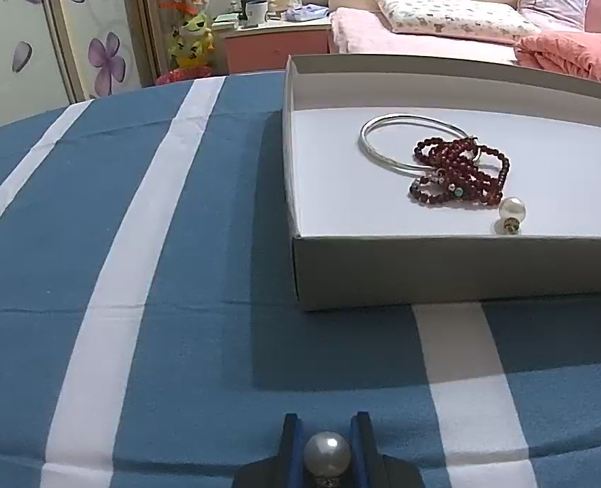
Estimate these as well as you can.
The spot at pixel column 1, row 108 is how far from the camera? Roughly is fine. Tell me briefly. Roughly 36 inches.
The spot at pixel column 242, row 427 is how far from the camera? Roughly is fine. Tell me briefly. Roughly 5 inches.
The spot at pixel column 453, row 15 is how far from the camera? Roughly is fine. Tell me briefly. Roughly 60 inches.
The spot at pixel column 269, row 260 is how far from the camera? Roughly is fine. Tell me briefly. Roughly 7 inches.
